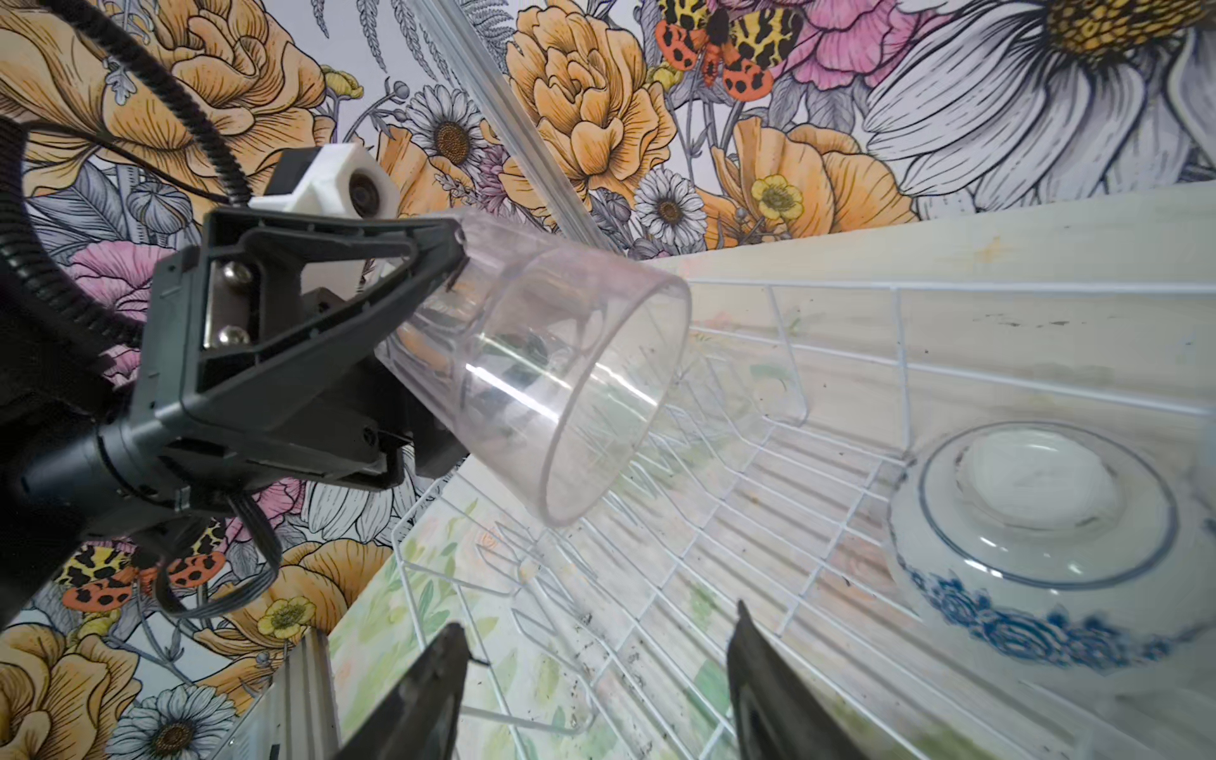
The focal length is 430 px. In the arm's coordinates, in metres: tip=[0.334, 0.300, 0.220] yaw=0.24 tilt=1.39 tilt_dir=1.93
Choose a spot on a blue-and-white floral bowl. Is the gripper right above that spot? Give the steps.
Blue-and-white floral bowl: at (1053, 552)
Where the gripper would land: below the image
Offset right in the image ~ 0.120 m
Offset up in the image ~ 0.047 m
Image right, in the arm's axes = (cos(yaw), sin(yaw)) = (cos(0.24), sin(0.24)) = (0.971, 0.238)
Image up, in the arm's axes = (-sin(yaw), cos(yaw)) = (-0.238, 0.971)
Move = offset right * image right + offset up * image up = 0.120 * (0.971, 0.238) + 0.047 * (-0.238, 0.971) = (0.105, 0.074) m
Goal = tip + move = (0.334, 0.300) + (0.105, 0.074) = (0.439, 0.374) m
Length of the move = sqrt(0.105**2 + 0.074**2) = 0.128 m
Lined up (within 0.02 m)? 0.128 >= 0.02, so no
